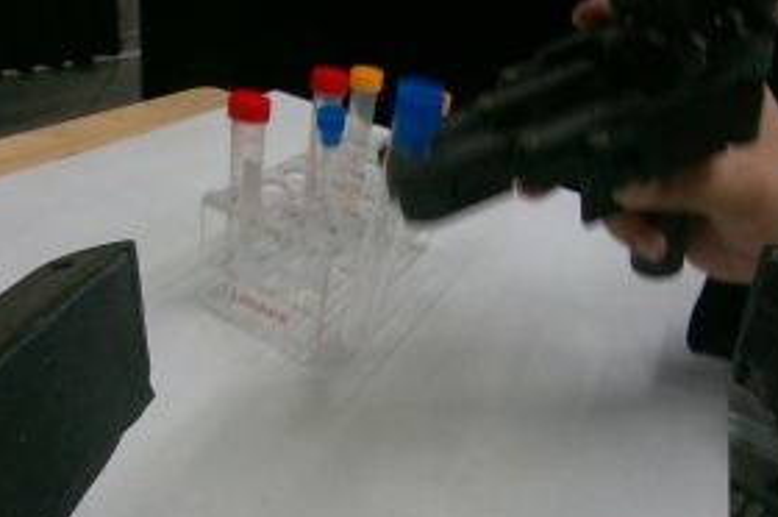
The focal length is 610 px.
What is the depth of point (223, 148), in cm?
54.3
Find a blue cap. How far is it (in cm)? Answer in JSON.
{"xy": [418, 90], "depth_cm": 19.9}
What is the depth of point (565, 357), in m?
0.367
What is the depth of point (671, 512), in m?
0.281
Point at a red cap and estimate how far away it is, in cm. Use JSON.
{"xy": [245, 98], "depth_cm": 29.4}
